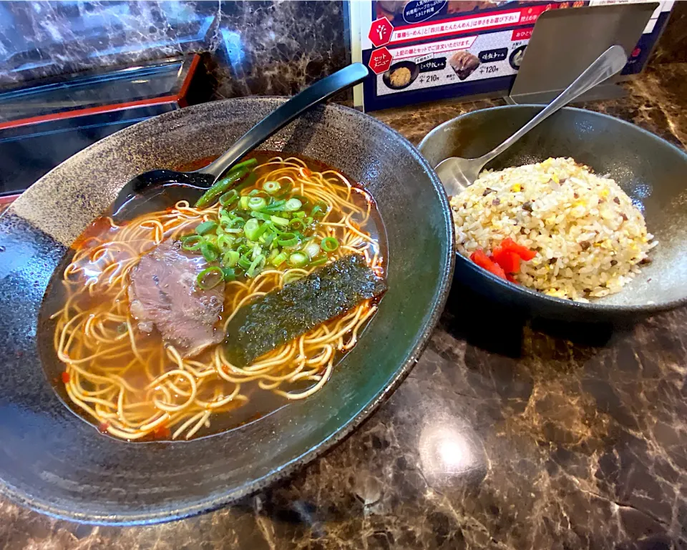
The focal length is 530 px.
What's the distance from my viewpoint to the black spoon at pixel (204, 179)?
~335mm

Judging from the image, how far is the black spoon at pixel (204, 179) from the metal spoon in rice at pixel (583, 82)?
~253mm

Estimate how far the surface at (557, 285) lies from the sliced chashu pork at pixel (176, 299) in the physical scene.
~212mm

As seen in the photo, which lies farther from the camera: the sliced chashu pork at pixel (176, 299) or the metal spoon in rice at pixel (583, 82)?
the metal spoon in rice

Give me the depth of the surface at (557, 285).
~297mm

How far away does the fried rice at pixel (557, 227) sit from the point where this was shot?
~302mm

